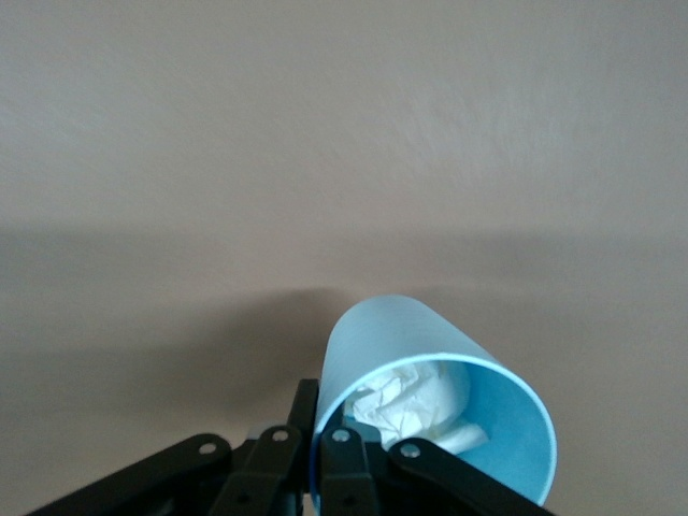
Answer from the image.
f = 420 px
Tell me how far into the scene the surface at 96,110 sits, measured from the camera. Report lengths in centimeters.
20.7 centimeters.
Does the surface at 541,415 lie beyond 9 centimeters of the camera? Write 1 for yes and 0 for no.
1
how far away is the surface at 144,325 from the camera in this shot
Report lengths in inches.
9.0 inches.
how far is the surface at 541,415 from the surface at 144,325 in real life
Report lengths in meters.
0.200 meters.
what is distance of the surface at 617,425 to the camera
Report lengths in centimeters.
29.7 centimeters.
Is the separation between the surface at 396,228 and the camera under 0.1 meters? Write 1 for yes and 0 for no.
0
